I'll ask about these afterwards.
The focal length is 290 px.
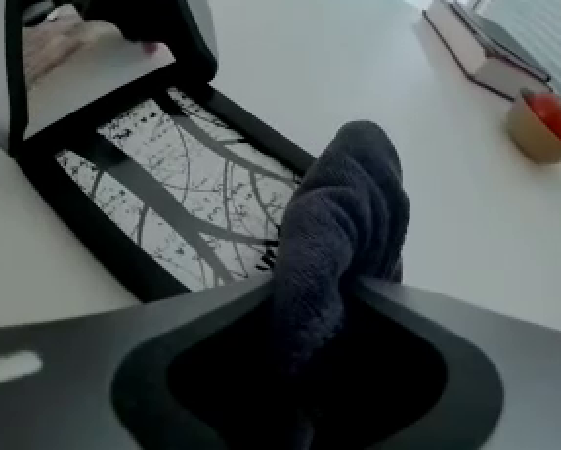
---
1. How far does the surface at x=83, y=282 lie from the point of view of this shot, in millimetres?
120 mm.
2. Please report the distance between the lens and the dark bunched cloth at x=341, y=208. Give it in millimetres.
112 mm.
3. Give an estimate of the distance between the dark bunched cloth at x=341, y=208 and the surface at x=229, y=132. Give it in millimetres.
91 mm.
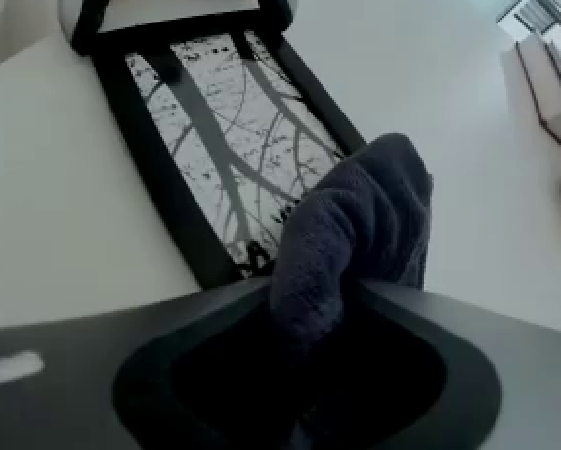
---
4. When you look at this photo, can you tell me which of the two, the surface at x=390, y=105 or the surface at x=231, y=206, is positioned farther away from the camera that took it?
The surface at x=390, y=105.
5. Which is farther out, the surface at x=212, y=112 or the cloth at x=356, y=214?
The surface at x=212, y=112.
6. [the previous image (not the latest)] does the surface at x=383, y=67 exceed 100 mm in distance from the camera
Yes.
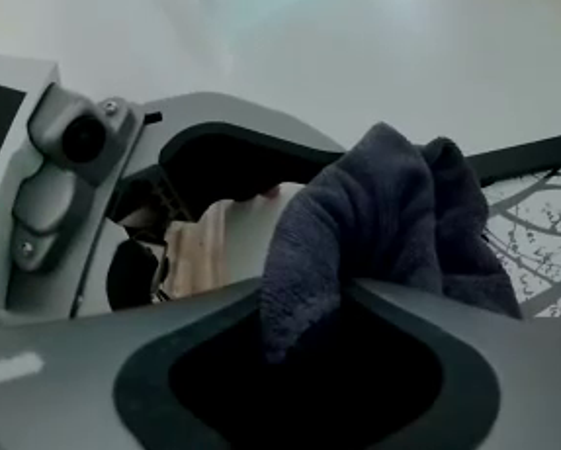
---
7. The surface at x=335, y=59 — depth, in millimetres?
270 mm.
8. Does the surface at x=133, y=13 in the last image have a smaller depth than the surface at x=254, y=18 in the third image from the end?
No.
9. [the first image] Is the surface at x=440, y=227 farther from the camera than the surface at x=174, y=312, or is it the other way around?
The surface at x=440, y=227.
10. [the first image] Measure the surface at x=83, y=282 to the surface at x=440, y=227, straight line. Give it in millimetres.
208 mm.
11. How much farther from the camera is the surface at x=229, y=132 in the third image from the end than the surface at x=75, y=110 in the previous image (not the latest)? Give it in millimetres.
45 mm.
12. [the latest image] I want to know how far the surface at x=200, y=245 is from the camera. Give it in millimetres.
205 mm.
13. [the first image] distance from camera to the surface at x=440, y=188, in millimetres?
212 mm.
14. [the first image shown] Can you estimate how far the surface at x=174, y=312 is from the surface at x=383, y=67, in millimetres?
319 mm.
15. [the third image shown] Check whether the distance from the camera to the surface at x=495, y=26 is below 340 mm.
Yes.
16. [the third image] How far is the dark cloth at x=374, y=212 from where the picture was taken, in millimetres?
112 mm.
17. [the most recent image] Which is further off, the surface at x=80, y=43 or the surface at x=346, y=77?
The surface at x=80, y=43.
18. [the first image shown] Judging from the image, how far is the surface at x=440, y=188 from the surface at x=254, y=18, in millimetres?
250 mm.
